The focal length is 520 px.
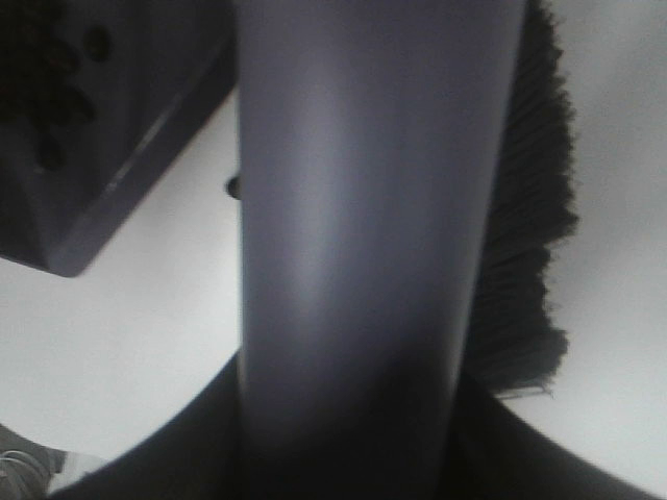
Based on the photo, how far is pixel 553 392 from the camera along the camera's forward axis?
0.462 ft

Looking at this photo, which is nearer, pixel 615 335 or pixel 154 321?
pixel 615 335

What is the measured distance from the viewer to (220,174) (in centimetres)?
13.9

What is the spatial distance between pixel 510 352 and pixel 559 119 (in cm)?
6.2

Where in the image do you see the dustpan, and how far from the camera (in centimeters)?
(116, 135), 13.9 centimeters

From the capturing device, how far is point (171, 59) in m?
0.127

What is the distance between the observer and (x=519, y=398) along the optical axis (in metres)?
0.144

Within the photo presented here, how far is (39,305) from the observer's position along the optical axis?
6.90 inches

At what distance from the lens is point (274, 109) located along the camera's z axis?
0.064 m

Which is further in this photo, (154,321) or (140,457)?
(154,321)

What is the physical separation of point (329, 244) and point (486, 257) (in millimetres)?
77

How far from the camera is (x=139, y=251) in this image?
0.157 meters

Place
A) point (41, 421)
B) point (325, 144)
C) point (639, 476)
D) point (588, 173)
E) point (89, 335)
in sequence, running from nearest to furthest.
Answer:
1. point (325, 144)
2. point (588, 173)
3. point (639, 476)
4. point (89, 335)
5. point (41, 421)

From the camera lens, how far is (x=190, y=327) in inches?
6.47

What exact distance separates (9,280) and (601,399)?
7.18 inches

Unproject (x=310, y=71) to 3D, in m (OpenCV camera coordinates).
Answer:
(-0.003, -0.018, 0.060)

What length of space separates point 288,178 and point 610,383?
0.115 meters

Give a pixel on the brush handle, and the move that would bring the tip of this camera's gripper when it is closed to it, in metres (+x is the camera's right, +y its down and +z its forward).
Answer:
[366, 228], offset (0.004, -0.032, -0.057)

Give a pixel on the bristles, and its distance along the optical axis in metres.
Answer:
[521,260], 0.129 metres

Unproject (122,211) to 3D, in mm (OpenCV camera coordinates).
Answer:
(-61, -6, 151)
